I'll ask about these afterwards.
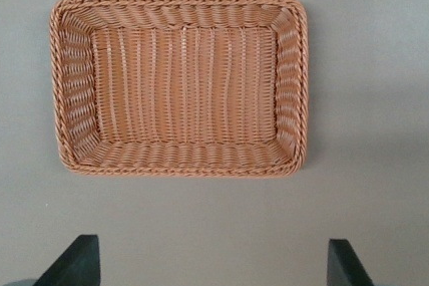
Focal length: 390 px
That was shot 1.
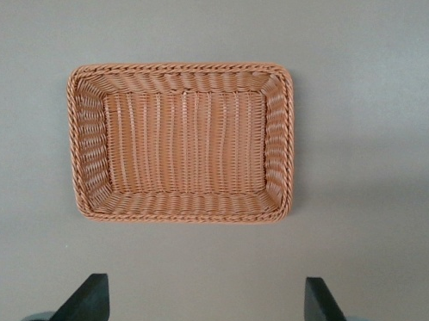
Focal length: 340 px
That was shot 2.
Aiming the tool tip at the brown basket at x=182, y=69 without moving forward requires 2.3 in left and 7.1 in up.
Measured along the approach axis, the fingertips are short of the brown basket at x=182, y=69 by 13.9 in.
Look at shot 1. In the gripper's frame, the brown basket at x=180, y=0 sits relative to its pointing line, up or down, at 7.0 in up.
